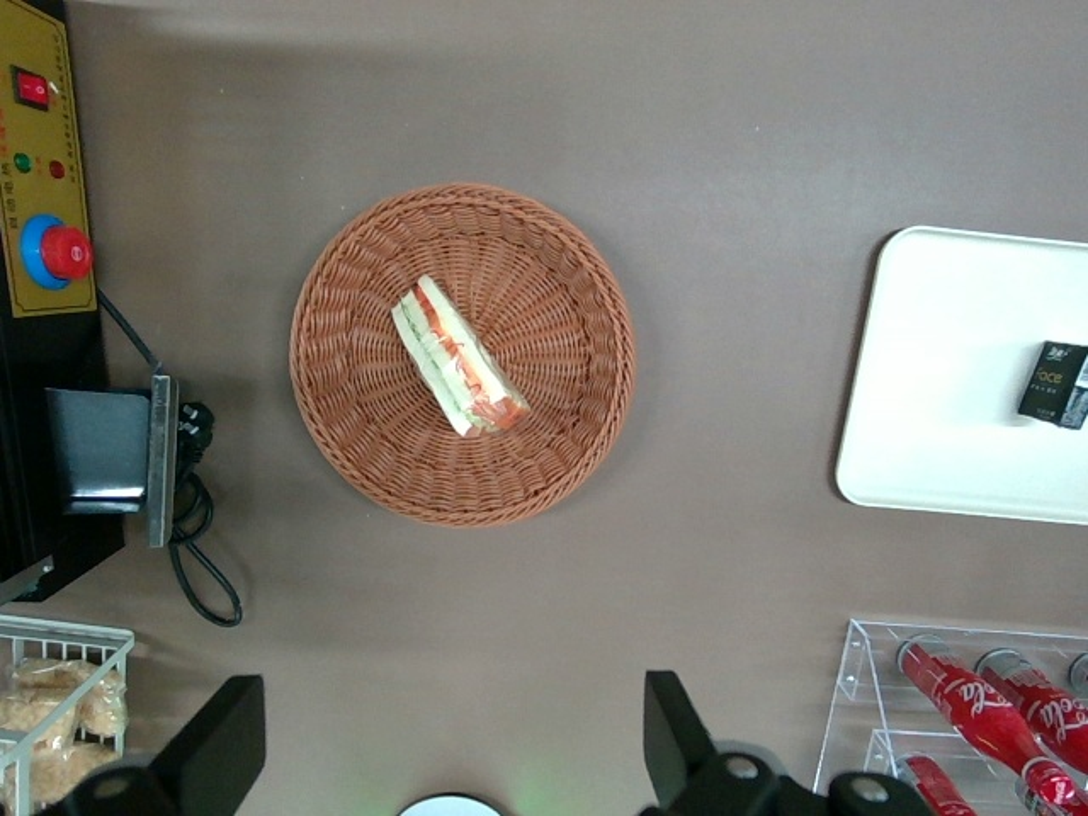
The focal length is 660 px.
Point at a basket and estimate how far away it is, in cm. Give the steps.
Position in the image: (340, 408)
Opposite edges: (289, 355), (634, 355)
Span in the image = 634 - 289 = 345 px
Real span ≈ 29.4 cm
Distance from the camera = focal length × real span / span in the image = 660 × 29.4 / 345 = 56.2 cm
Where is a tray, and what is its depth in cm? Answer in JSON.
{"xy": [952, 374], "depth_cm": 62.2}
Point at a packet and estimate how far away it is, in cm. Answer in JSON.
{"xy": [1054, 381], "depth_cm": 60.0}
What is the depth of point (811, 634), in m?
0.680
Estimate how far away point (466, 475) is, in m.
0.615
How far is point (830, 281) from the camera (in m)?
0.603
